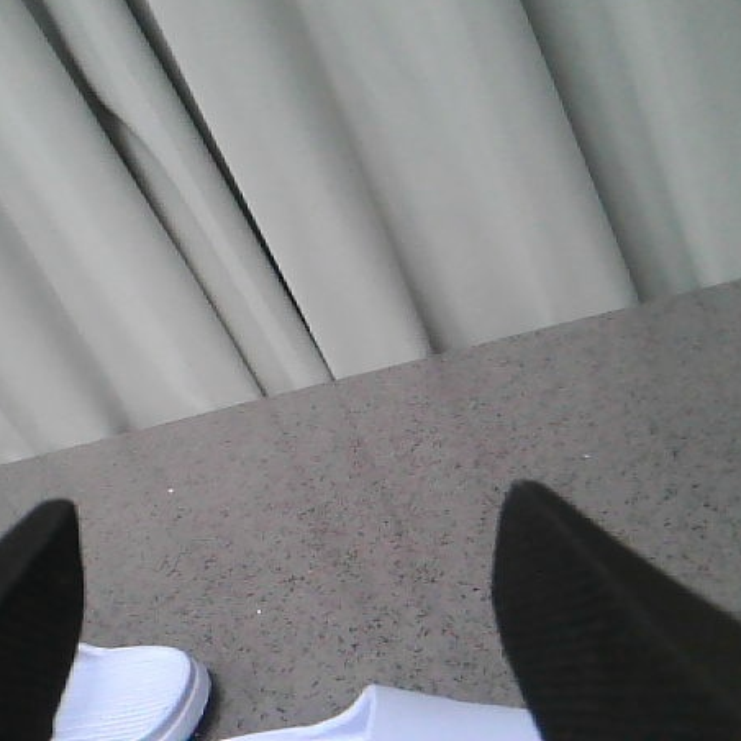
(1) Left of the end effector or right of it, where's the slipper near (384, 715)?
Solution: right
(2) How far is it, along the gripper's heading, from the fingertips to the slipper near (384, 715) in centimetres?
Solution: 15.3 centimeters
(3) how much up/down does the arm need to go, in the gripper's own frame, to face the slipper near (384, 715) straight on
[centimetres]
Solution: down 19.0 centimeters
